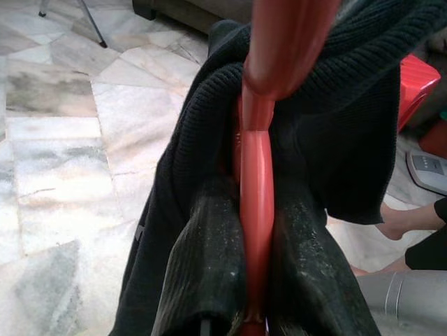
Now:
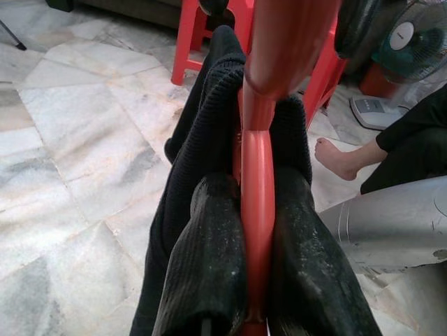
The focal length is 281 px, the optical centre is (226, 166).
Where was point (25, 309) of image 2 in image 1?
[50, 286]
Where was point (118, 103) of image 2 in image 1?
[175, 110]
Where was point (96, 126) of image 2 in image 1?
[151, 128]
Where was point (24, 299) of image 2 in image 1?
[51, 277]
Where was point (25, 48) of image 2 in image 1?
[106, 46]
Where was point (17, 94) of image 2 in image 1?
[90, 85]
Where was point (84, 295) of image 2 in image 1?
[104, 288]
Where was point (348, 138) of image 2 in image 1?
[397, 193]
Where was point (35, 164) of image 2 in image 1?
[89, 152]
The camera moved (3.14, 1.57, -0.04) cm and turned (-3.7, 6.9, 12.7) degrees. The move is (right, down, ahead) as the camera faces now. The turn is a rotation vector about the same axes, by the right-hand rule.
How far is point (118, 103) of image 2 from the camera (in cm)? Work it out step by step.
Same point in image 1: (175, 110)
Lens distortion: small
With the camera's turn undone = (175, 110) rotated by (3.7, -6.9, -12.7) degrees = (125, 106)
Parallax in x = 125 - 118 = 7 px, too small to triangulate
Depth: about 116.6 cm
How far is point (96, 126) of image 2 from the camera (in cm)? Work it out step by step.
Same point in image 1: (151, 128)
Lens distortion: small
With the camera's turn undone = (151, 128) rotated by (3.7, -6.9, -12.7) degrees = (104, 130)
Parallax in x = 104 - 96 = 8 px, too small to triangulate
Depth: about 106.8 cm
